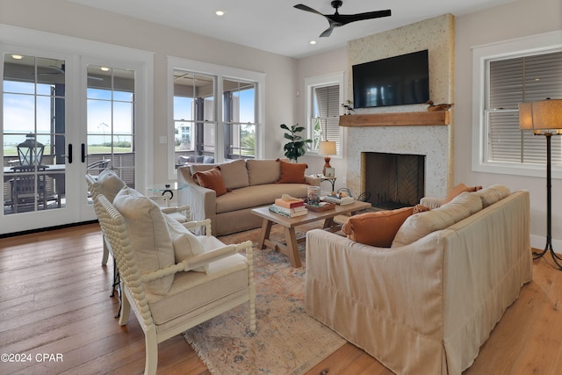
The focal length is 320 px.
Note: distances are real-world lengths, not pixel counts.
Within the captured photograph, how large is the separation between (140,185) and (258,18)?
9.98 feet

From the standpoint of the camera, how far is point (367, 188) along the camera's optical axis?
5664 mm

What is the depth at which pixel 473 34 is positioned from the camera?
4188 mm

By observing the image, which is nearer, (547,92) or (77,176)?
(547,92)

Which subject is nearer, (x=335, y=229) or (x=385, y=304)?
(x=385, y=304)

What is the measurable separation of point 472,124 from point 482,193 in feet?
8.25

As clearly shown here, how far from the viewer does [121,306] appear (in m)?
2.18

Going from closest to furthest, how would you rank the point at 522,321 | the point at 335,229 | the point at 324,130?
the point at 522,321 → the point at 335,229 → the point at 324,130

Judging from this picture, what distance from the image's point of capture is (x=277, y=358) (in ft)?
6.01

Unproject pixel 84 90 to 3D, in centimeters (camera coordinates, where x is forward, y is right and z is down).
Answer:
(441, -267, -133)

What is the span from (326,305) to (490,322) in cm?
102

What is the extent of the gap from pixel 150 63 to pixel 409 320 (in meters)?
4.86

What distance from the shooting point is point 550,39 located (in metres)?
3.58

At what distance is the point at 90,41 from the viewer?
432 centimetres

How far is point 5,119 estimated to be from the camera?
3.90 meters

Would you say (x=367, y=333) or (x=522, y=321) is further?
(x=522, y=321)

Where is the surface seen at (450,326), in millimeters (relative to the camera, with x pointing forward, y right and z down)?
(1549, 813, 664)

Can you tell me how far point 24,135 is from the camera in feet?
13.3

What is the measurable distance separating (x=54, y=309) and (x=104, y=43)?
362 cm

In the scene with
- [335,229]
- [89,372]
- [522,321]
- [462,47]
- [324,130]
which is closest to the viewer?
[89,372]

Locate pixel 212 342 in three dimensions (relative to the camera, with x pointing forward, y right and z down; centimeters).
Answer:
(197, -42, 94)

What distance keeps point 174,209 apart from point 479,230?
2350mm

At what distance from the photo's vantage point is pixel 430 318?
5.04 ft
